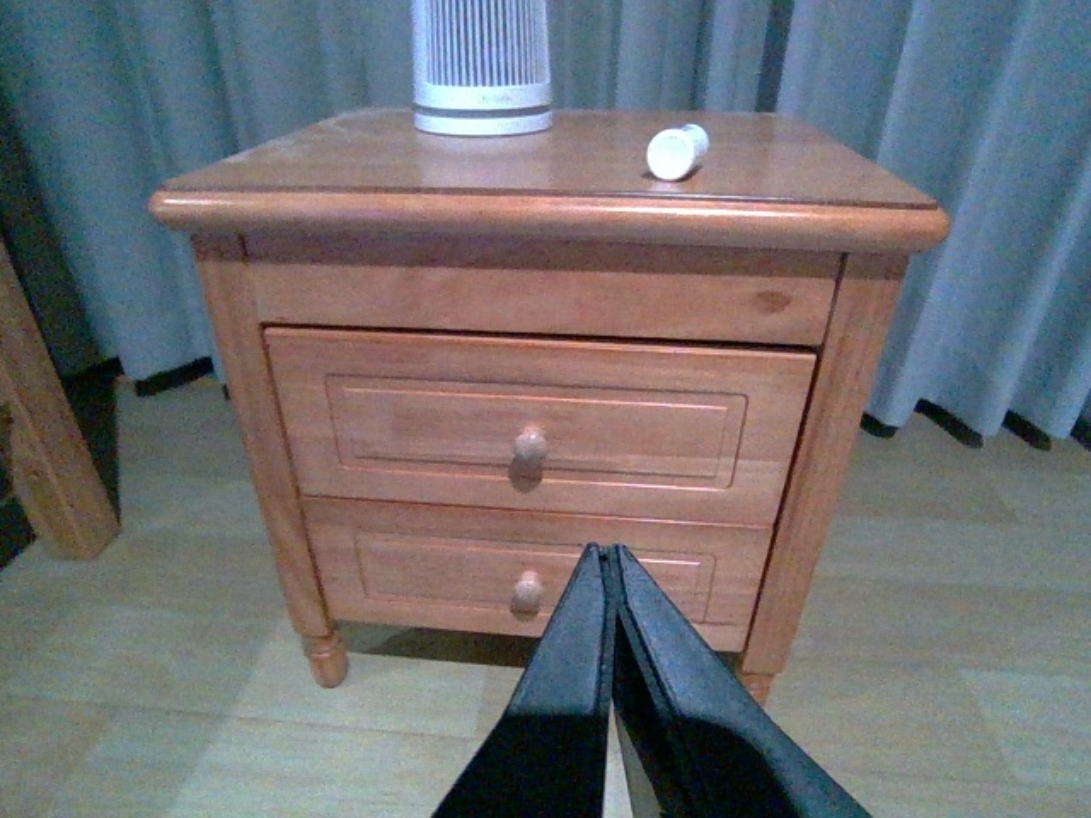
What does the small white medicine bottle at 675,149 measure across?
0.030 m.
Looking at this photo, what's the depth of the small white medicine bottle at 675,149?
0.426 m.
